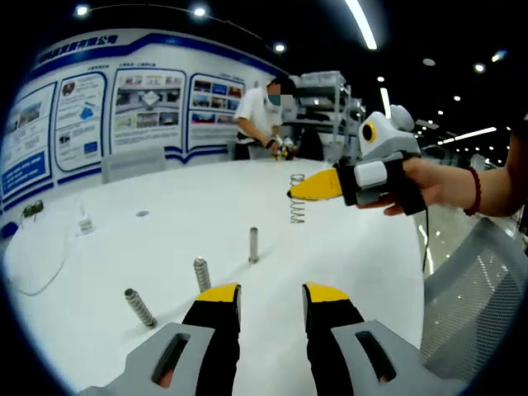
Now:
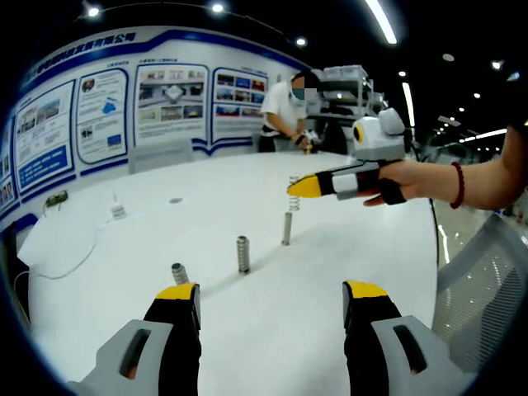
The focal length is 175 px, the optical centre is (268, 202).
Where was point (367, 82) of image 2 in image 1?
[345, 87]
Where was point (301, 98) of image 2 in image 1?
[277, 104]
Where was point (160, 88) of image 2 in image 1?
[137, 94]
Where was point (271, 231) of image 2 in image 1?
[237, 247]
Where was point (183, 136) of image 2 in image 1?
[158, 144]
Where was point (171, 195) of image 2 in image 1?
[138, 207]
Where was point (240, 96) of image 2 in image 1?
[216, 102]
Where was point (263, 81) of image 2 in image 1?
[240, 87]
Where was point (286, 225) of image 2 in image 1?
[252, 242]
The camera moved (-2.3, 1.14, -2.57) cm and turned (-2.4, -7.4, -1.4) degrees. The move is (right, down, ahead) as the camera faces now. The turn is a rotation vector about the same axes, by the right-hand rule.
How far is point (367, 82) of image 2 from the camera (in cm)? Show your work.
Same point in image 1: (345, 87)
Lens distortion: too large to triangulate
Depth by eye: about 175.5 cm
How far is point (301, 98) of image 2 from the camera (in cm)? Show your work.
Same point in image 1: (277, 104)
Lens distortion: too large to triangulate
Depth by eye: about 130.2 cm
